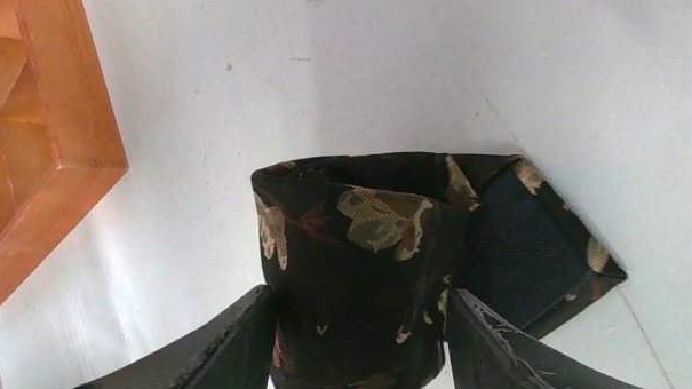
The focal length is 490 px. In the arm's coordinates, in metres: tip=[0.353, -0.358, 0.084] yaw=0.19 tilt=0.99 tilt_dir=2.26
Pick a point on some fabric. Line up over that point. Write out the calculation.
Fabric: at (392, 227)
Where the gripper would land: (356, 298)
Error right in the image ≈ 0.013 m
Error up in the image ≈ 0.022 m
Image right, in the arm's axes = (cos(yaw), sin(yaw)) = (cos(0.19), sin(0.19)) = (0.982, 0.189)
Image up, in the arm's axes = (-sin(yaw), cos(yaw)) = (-0.189, 0.982)
Move = error right · image right + error up · image up = 0.013 · (0.982, 0.189) + 0.022 · (-0.189, 0.982) = (0.009, 0.024) m
New position = tip + move = (0.353, -0.358) + (0.009, 0.024) = (0.362, -0.334) m
Length of the move = √(0.009² + 0.024²) = 0.026 m
Lined up before moving (within 0.02 m)? 0.026 ≥ 0.02, so no
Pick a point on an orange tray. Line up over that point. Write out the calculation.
Orange tray: at (6, 106)
Where the gripper would land: (356, 298)
Error right in the image ≈ -0.361 m
Error up in the image ≈ 0.108 m
Image right, in the arm's axes = (cos(yaw), sin(yaw)) = (cos(0.19), sin(0.19)) = (0.982, 0.189)
Image up, in the arm's axes = (-sin(yaw), cos(yaw)) = (-0.189, 0.982)
Move = error right · image right + error up · image up = -0.361 · (0.982, 0.189) + 0.108 · (-0.189, 0.982) = (-0.375, 0.038) m
New position = tip + move = (0.353, -0.358) + (-0.375, 0.038) = (-0.022, -0.320) m
Length of the move = √((-0.375)² + 0.038²) = 0.377 m
Lined up before moving (within 0.02 m)? 0.377 ≥ 0.02, so no
